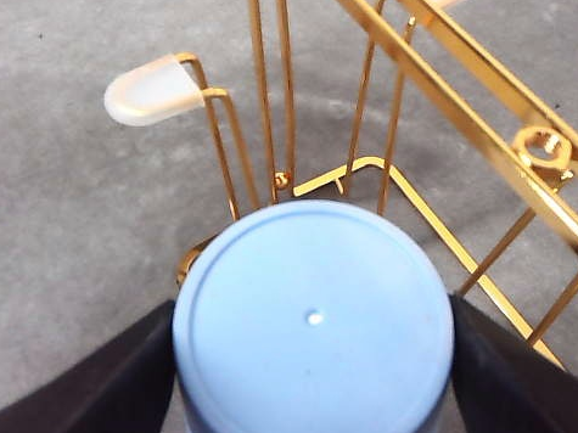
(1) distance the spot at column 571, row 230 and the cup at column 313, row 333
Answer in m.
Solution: 0.050 m.
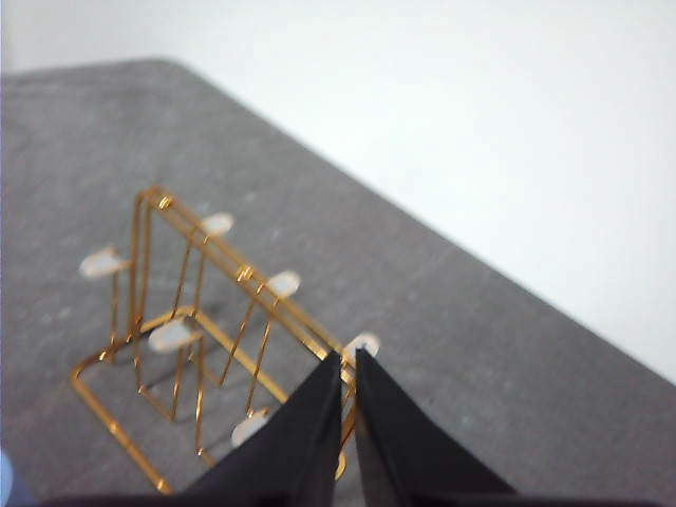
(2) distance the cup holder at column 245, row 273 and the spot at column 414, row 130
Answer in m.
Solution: 0.489 m.
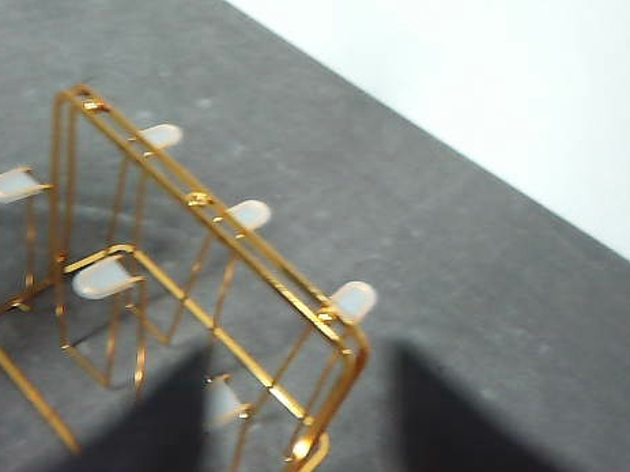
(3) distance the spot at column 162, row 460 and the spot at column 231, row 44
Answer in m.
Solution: 0.744 m.
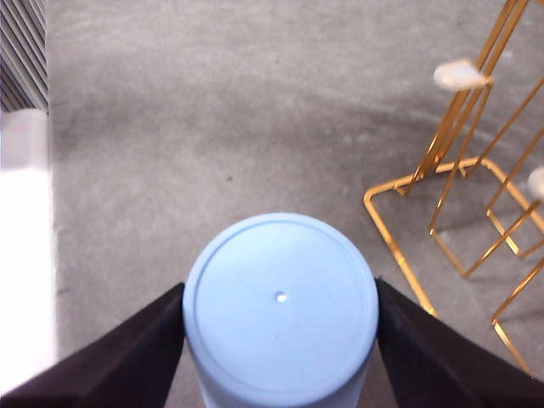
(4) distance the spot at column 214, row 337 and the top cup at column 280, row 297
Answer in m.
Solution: 0.021 m.
